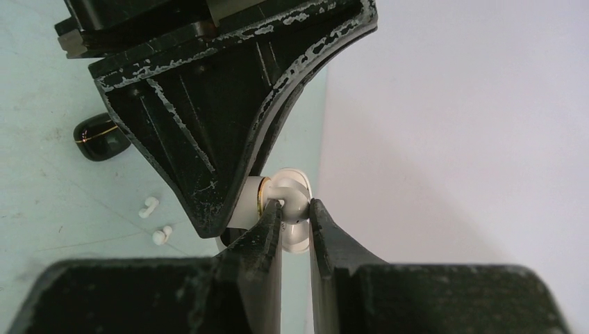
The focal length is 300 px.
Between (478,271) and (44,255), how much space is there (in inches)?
14.78

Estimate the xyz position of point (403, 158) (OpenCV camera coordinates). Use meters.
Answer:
(0.251, -0.020, 0.703)

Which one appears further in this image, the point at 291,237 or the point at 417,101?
the point at 417,101

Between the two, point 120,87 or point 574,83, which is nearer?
point 120,87

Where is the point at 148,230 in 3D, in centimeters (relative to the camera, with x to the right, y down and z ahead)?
(-19.1, 8.1, 38.3)

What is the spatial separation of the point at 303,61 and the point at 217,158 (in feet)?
0.18

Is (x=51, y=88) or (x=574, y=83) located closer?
(x=51, y=88)

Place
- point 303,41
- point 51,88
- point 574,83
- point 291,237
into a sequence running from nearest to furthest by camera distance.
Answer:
1. point 303,41
2. point 291,237
3. point 51,88
4. point 574,83

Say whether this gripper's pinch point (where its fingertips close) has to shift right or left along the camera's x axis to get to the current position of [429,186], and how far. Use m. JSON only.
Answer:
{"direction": "right", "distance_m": 0.301}

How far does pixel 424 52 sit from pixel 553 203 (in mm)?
405

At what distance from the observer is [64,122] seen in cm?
29.1

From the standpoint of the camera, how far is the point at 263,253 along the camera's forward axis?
0.264 ft

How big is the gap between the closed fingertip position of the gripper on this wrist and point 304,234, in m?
0.02

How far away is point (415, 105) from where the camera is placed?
691 millimetres

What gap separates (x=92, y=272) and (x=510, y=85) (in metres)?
0.75

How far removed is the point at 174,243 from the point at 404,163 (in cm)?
52.3

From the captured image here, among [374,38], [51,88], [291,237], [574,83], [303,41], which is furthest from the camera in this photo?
[374,38]

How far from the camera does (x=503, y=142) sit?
0.61 metres

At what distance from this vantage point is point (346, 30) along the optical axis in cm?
8.4

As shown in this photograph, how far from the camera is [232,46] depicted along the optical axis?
9.3 cm

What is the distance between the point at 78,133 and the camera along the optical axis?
0.29 metres

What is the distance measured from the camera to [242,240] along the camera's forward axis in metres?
0.09

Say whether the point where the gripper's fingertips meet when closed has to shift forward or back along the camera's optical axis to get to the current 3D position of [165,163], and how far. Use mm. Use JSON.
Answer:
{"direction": "back", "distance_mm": 21}

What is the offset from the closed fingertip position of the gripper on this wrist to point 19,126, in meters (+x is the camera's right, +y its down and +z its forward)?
(-0.246, -0.054, 0.113)

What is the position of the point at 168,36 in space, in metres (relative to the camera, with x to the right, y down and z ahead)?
(-0.040, -0.041, 0.093)

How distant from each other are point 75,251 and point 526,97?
0.78 meters

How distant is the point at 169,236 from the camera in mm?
404
